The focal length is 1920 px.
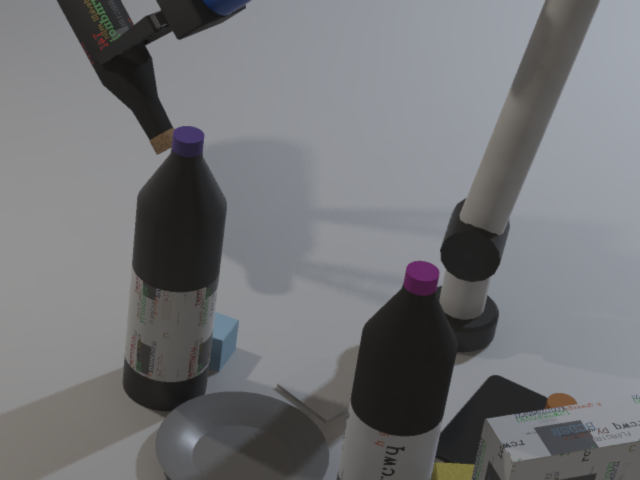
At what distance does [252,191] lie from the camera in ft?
7.585

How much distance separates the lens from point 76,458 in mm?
1899

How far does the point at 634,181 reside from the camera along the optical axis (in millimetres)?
2433

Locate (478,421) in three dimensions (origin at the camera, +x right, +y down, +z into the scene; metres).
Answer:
(0.165, 0.189, 2.006)

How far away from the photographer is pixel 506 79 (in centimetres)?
260.1

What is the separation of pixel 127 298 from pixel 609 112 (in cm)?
78.4

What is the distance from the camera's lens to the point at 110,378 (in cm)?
200.3

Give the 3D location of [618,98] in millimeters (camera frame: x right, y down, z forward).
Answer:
(403, -191, 2597)

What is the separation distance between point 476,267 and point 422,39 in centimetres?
69.0

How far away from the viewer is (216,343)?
201.2 centimetres

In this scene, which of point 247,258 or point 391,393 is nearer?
point 391,393

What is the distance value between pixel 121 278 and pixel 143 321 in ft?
0.776

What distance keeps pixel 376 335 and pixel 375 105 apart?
2.731 ft

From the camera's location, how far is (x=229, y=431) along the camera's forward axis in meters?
1.952

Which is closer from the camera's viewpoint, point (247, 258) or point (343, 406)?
point (343, 406)

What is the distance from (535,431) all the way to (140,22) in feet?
1.924

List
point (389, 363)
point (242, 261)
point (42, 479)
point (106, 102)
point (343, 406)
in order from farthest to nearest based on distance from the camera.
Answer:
point (106, 102) > point (242, 261) > point (343, 406) > point (42, 479) > point (389, 363)

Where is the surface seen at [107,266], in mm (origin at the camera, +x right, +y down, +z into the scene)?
(-239, 30, 2157)

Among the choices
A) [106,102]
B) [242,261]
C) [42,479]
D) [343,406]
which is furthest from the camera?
[106,102]

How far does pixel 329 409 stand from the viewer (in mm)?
1997

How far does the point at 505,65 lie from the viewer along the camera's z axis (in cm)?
263.2

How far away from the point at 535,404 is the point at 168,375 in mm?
396
